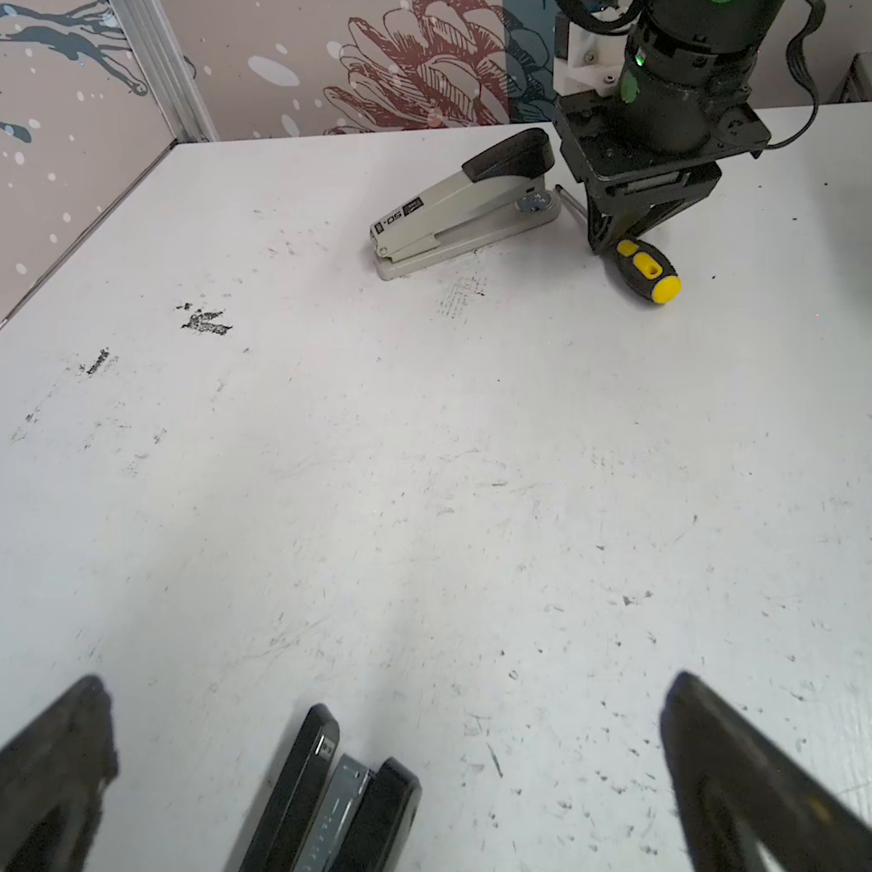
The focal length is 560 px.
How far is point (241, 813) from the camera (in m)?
0.233
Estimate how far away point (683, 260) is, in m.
0.377
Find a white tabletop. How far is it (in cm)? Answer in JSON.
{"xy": [366, 456], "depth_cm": 33.5}
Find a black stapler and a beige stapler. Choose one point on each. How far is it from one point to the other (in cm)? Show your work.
Black stapler: pixel (328, 806), depth ≈ 21.0 cm
Beige stapler: pixel (456, 213), depth ≈ 41.6 cm
Difference across the image ≈ 27.9 cm
Depth difference = 41.6 − 21.0 = 20.6 cm
Total distance = √(difference across the image² + depth difference²) = √(27.9² + 20.6²) = 34.7 cm
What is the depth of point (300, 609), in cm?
28.3
